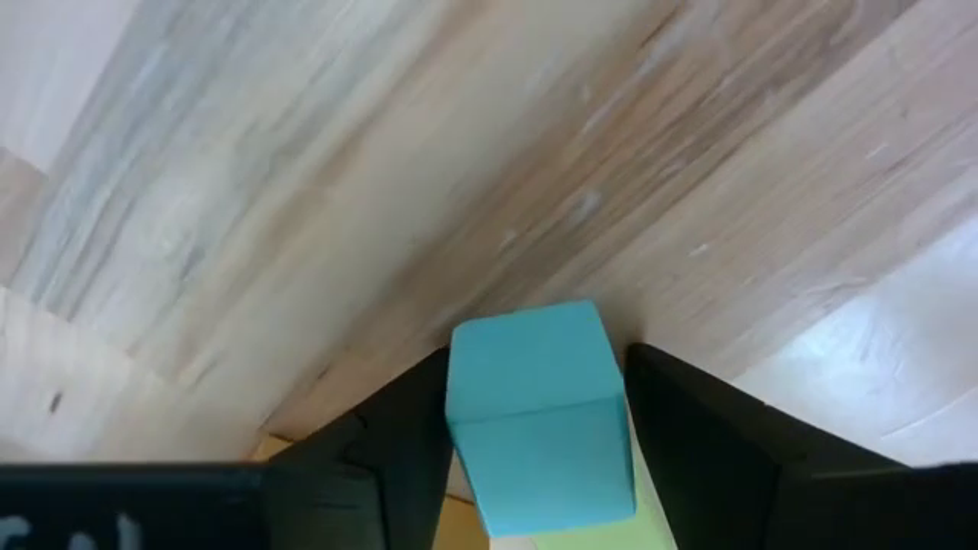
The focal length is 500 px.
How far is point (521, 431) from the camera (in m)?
0.081
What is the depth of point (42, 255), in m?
0.094
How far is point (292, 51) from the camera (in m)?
0.079
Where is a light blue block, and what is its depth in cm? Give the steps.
Pixel: (535, 405)
Endpoints: (453, 435), (625, 406)
Apparent size = √((625 − 453)² + (435 − 406)²) = 174 px
Real size ≈ 2.8 cm
Depth = focal length × real size / apparent size = 500 × 2.8 / 174 = 8.0 cm
